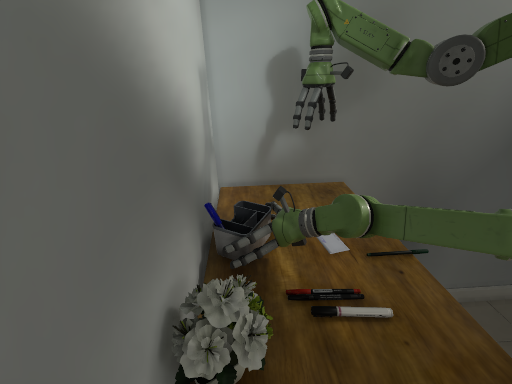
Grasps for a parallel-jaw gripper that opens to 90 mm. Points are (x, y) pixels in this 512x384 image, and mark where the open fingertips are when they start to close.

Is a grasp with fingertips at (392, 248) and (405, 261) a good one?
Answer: Yes

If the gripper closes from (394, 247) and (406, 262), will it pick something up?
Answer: Yes

